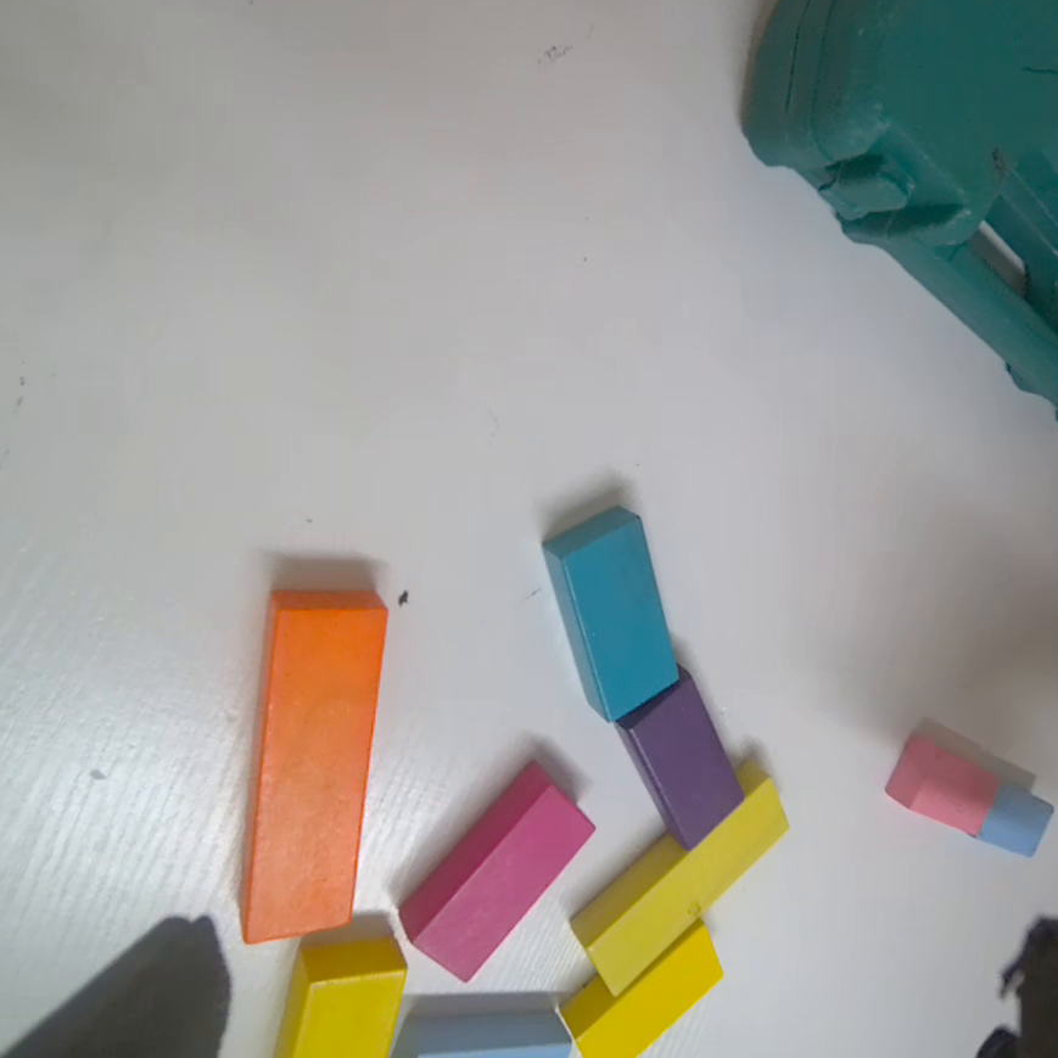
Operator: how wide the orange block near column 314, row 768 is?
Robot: About 1 inch.
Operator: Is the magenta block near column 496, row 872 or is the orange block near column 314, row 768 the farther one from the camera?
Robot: My answer is the magenta block.
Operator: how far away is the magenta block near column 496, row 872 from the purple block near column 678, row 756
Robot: ~3 inches
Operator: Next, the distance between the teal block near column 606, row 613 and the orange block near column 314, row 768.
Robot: Looks like 4 inches.
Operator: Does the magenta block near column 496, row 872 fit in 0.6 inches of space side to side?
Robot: Nope.
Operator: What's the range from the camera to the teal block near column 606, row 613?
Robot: Around 10 inches.
